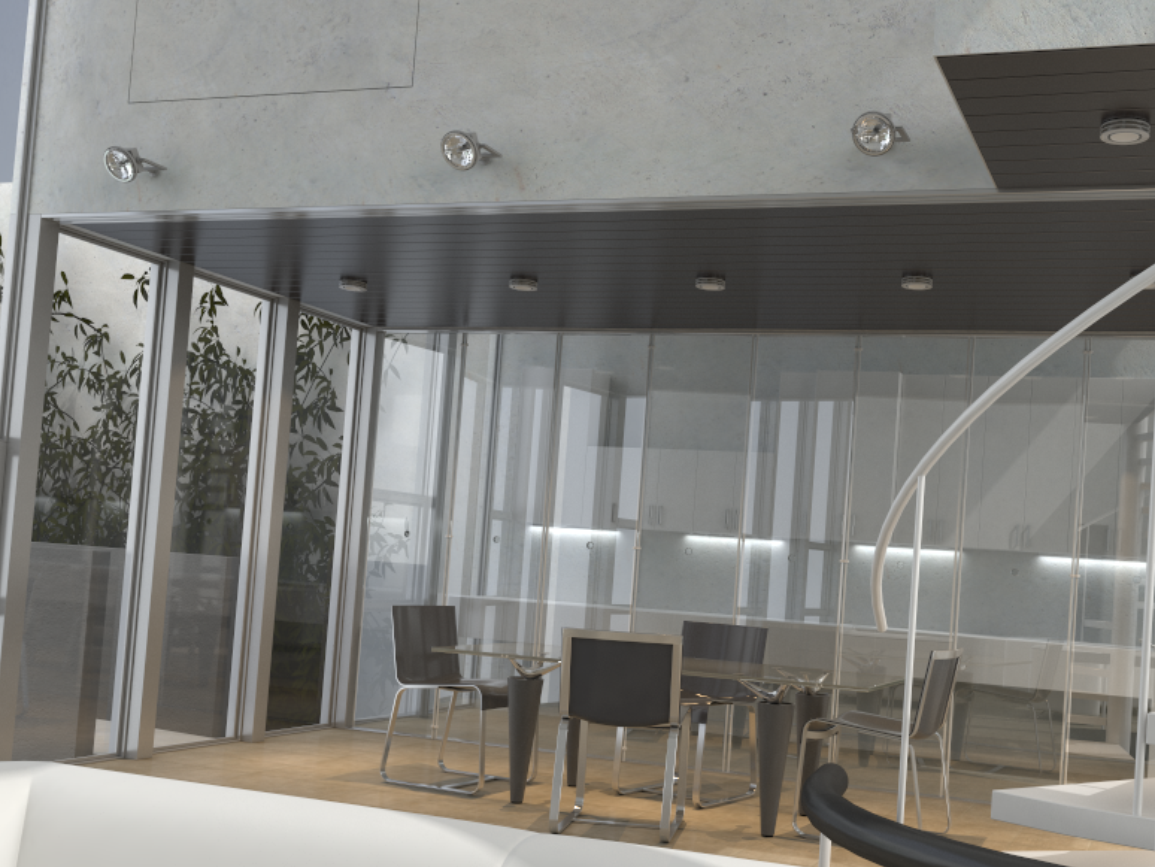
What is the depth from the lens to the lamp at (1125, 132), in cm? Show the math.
Opposite edges: (1099, 131), (1150, 131)
Real size across the line of sight: about 15.8 cm
Apparent size = 1150 - 1099 = 51 px
Focal length: about 1320 px
Distance from the camera = focal length * real size / apparent size = 1320 * 15.8 / 51 = 408.9 cm
